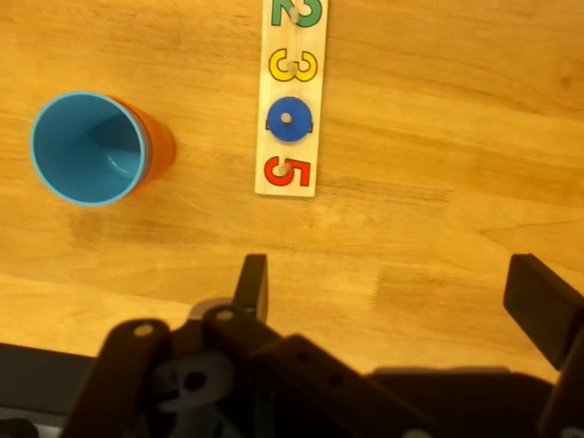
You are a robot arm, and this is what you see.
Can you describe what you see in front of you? I see a wooden tabletop with a blue cup nested in an orange one on the left. Near the top middle is a narrow wooden peg board with colourful numbers and a blue disc on one of its pegs. My dark gripper fingers reach in from the bottom and right of the view.
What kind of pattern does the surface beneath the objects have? Wood grain
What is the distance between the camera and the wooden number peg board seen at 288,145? around 0.401 m
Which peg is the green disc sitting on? The disc is blue, not green; it's on the peg between the 3 and the 5.
